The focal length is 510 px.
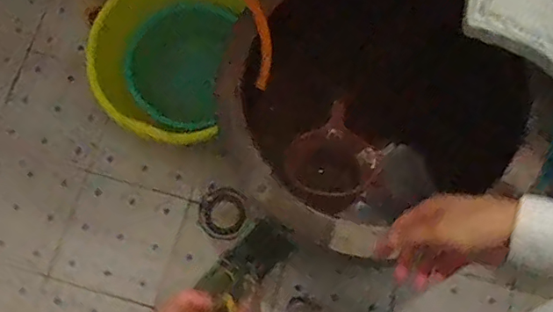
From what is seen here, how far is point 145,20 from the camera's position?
128.1 cm

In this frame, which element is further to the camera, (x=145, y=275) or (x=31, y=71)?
(x=31, y=71)

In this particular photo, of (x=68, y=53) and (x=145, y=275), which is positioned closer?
(x=145, y=275)

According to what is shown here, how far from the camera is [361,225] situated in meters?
0.829

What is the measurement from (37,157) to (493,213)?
4.212 ft

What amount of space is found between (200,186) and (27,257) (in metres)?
0.477

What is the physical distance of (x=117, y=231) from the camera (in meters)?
1.339

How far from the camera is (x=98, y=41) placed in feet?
4.092

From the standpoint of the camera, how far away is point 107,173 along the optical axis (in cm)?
137.8

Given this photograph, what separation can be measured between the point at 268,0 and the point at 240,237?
0.610 m

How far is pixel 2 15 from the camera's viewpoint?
1466 millimetres

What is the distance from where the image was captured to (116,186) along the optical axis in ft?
4.489

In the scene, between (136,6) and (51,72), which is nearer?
(136,6)

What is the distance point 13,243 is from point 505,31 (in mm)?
1252

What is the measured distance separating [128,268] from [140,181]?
229mm

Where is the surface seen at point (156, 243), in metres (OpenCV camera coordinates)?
(-0.314, 0.230, 1.331)

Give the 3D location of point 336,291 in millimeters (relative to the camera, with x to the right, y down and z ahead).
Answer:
(156, 350, 1313)

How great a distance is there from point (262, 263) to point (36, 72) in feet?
2.759

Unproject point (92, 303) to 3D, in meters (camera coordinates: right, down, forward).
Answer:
(-0.467, 0.374, 1.291)

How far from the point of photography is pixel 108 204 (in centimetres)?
135.7

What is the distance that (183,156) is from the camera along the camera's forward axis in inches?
54.06
